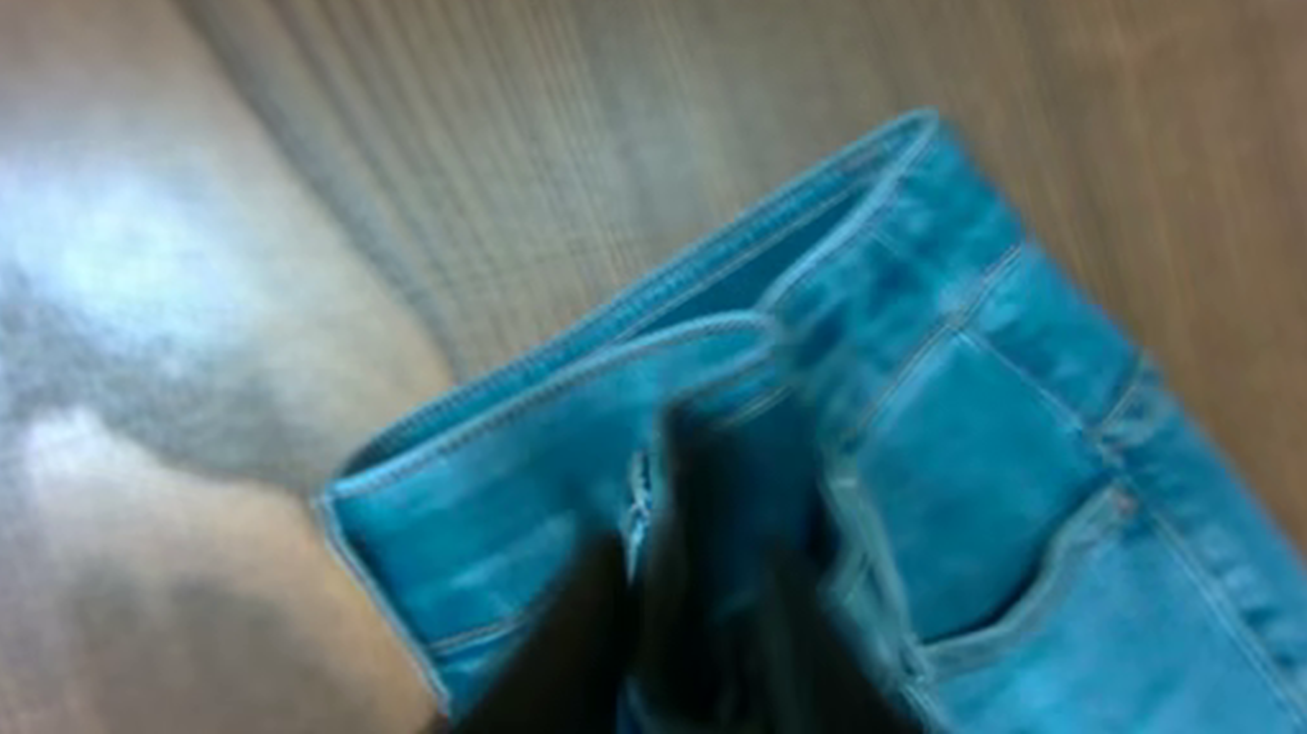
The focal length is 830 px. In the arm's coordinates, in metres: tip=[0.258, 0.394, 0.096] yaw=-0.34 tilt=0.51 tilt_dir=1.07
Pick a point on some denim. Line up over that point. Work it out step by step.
Denim: pixel (934, 428)
Where the gripper would land: (653, 444)
Error right in the image ≈ 0.068 m
Error up in the image ≈ 0.002 m
Image right, in the arm's axes = (cos(yaw), sin(yaw)) = (cos(-0.34), sin(-0.34)) = (0.943, -0.333)
Image up, in the arm's axes = (-sin(yaw), cos(yaw)) = (0.333, 0.943)
Move = error right × image right + error up × image up = 0.068 × (0.943, -0.333) + 0.002 × (0.333, 0.943) = (0.065, -0.021) m
Goal = tip + move = (0.258, 0.394) + (0.065, -0.021) = (0.323, 0.373) m
Distance to move = √(0.065² + (-0.021)²) = 0.068 m
Lined up before the move (within 0.02 m)? 0.068 ≥ 0.02, so no
